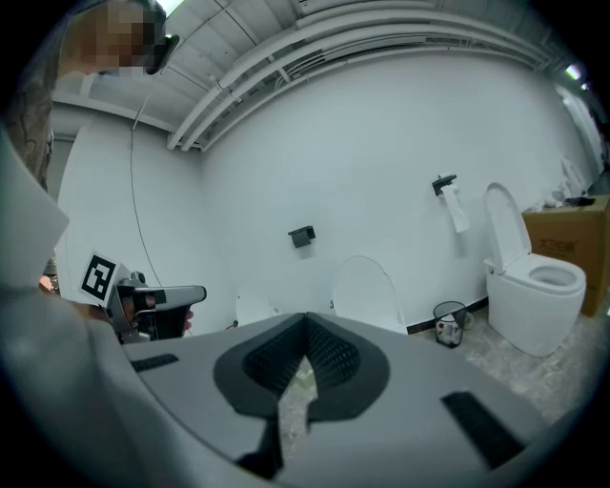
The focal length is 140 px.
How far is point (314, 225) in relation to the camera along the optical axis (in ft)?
3.652

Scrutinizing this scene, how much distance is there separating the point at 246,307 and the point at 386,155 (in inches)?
60.90

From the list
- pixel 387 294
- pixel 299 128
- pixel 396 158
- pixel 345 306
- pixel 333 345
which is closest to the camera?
pixel 333 345

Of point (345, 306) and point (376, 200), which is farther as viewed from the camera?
point (376, 200)

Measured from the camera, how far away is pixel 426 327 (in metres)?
0.841

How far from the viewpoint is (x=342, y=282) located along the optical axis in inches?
31.24

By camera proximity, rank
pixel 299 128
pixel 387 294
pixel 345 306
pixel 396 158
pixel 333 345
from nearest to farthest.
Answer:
pixel 333 345
pixel 387 294
pixel 345 306
pixel 396 158
pixel 299 128

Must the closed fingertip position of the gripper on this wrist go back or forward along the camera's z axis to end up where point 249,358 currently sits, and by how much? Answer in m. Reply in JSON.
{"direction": "back", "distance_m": 0.056}

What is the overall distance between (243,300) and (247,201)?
0.908 m

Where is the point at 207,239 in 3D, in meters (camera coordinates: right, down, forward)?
(-1.111, -0.022, 1.464)

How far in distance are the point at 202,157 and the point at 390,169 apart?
7.350 feet

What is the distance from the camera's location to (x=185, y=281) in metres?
1.113

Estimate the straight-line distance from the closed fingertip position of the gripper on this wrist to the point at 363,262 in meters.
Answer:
0.736

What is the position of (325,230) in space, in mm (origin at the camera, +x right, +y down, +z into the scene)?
(159, -87, 1084)

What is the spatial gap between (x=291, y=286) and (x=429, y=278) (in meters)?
1.101

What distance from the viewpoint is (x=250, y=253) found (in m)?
1.356

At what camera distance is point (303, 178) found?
1.111m

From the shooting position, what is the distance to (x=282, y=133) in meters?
1.145

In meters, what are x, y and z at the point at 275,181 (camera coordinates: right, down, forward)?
(-0.252, -0.529, 1.201)

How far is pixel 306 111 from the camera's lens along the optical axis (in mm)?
1048

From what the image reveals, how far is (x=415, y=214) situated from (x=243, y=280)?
1633mm

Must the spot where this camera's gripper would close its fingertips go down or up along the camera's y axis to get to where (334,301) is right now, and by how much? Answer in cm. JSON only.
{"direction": "down", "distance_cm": 29.8}

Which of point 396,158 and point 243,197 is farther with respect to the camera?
point 243,197

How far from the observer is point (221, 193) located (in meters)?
1.455

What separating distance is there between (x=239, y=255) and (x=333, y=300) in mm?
1054

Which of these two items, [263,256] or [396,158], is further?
[263,256]

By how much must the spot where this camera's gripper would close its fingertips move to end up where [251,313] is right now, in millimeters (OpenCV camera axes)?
(-393, 483, 872)
